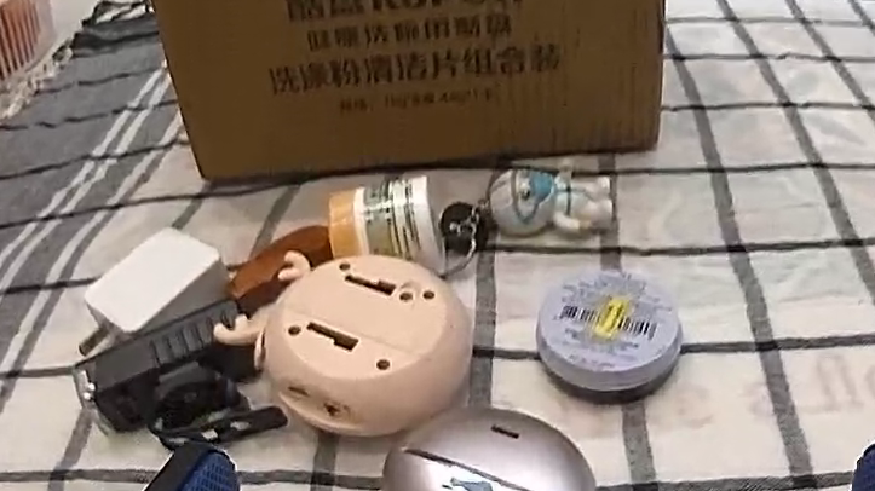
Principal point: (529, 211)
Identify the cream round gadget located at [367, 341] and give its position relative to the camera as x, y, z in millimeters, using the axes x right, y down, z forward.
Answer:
-56, 34, 231
